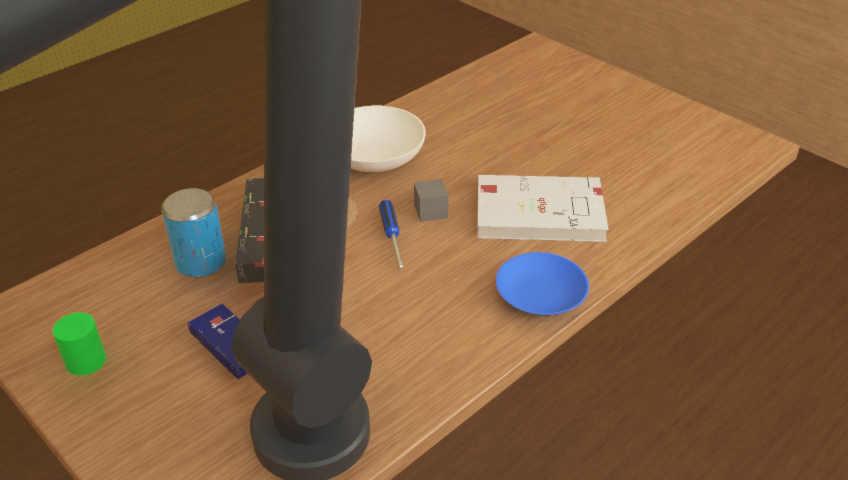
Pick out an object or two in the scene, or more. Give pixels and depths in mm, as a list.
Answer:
- box (251,234): 1306 mm
- bowl (384,138): 1557 mm

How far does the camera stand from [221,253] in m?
1.291

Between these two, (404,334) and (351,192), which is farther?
(351,192)

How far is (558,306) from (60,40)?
0.802 metres

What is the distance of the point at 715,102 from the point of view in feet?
11.162

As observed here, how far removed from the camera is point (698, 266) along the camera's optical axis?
2731 mm

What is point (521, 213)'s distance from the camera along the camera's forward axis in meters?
1.362

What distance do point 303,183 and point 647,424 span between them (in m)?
1.683

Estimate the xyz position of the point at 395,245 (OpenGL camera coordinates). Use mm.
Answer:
(-42, -8, -1320)

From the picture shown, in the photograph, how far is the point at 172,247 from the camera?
1265 mm

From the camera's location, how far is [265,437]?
1.026 meters

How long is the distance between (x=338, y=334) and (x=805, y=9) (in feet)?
8.499

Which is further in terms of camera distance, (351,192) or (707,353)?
(707,353)

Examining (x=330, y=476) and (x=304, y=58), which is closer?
(x=304, y=58)

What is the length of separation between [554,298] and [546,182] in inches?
9.76

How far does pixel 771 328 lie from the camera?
2.526 metres

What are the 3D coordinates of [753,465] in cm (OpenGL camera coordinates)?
(79.6, -54.5, -216.9)

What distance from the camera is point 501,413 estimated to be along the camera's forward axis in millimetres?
2297
